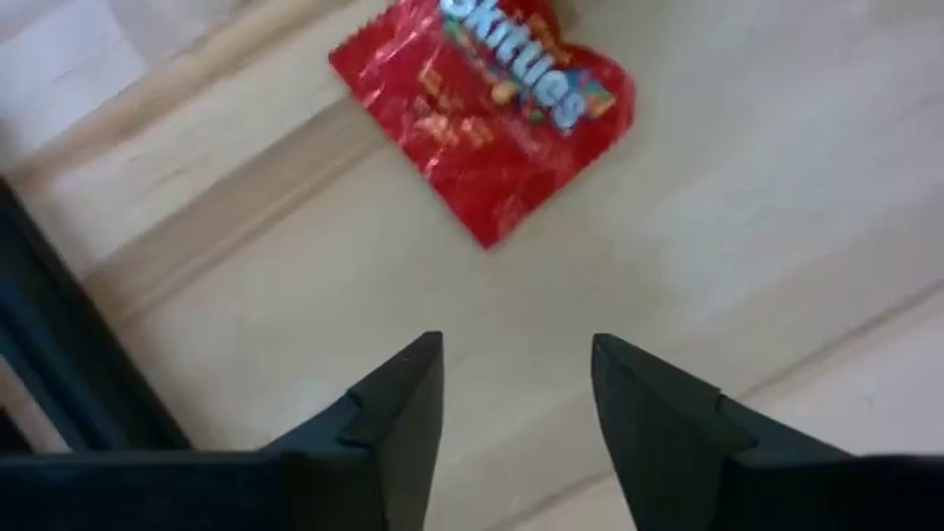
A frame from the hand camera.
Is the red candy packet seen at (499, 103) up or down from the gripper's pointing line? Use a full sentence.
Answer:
In the gripper's own frame, the vertical direction toward the red candy packet seen at (499, 103) is up.
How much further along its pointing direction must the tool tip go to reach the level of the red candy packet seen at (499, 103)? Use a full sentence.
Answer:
Counting only the direction the gripper points, the red candy packet seen at (499, 103) is ahead of the jaw tips by 2.6 in.
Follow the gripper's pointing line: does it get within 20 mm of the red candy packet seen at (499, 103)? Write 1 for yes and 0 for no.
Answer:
0
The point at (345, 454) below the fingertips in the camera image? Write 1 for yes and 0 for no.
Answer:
1.
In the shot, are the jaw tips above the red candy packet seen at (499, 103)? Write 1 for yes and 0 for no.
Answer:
0.
